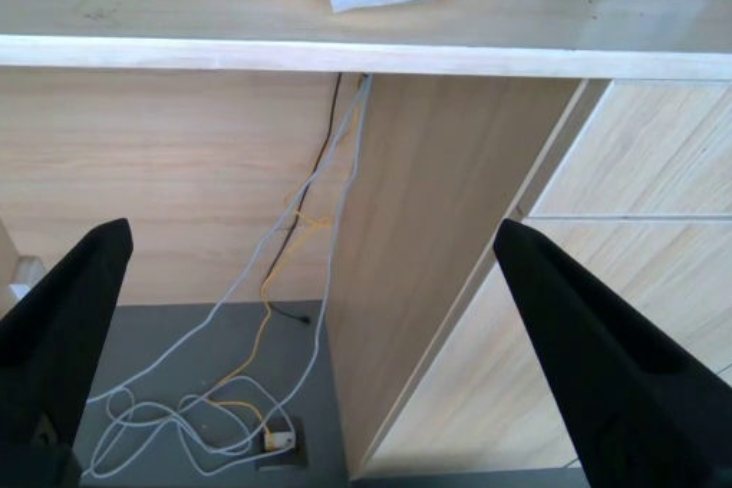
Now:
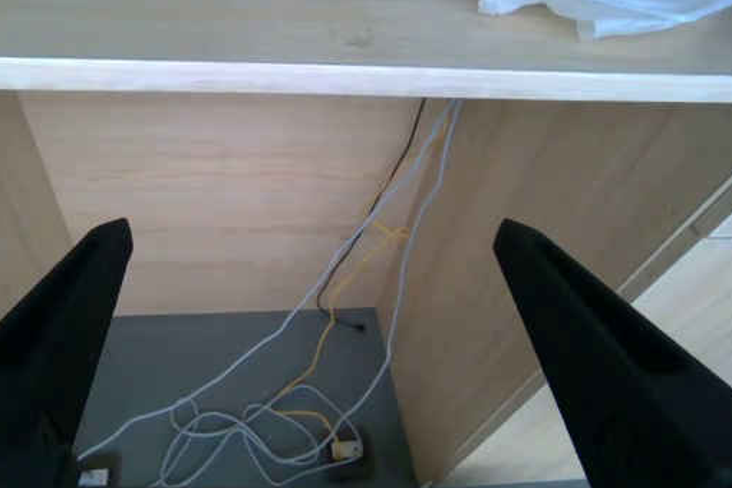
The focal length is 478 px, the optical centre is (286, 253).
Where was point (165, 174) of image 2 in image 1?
[89, 163]
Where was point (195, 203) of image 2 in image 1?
[124, 192]
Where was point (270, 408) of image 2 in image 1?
[206, 398]
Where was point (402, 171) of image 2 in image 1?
[326, 160]
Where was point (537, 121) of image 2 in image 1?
[422, 105]
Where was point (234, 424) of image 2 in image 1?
[168, 414]
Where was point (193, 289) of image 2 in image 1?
[134, 279]
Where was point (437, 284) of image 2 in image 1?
[359, 275]
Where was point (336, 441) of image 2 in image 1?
[268, 431]
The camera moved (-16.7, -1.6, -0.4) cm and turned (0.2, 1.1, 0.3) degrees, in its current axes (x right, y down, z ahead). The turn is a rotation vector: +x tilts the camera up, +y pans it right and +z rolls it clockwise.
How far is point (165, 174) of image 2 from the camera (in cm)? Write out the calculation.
In image 1: (89, 163)
Lens distortion: small
Without the rotation = (89, 163) rotated by (-0.2, -1.1, -0.3) degrees = (78, 165)
Parallax in x = 78 - 165 = -87 px
Pixels from centre = 78 - 286 = -208 px
Depth = (focal length * move right - pixels from centre * move ahead) / parallax = (478 * (-16.7) - (-208) * (-0.4)) / (-87) = (-7982.6 - 83.2) / (-87) = -8065.8 / (-87) = 92.7 cm
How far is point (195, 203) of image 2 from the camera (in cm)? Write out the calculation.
In image 1: (124, 192)
Lens distortion: small
Without the rotation = (124, 192) rotated by (-0.2, -1.1, -0.3) degrees = (113, 194)
Parallax in x = 113 - 195 = -82 px
Pixels from centre = 113 - 286 = -173 px
Depth = (focal length * move right - pixels from centre * move ahead) / parallax = (478 * (-16.7) - (-173) * (-0.4)) / (-82) = (-7982.6 - 69.2) / (-82) = -8051.8 / (-82) = 98.2 cm
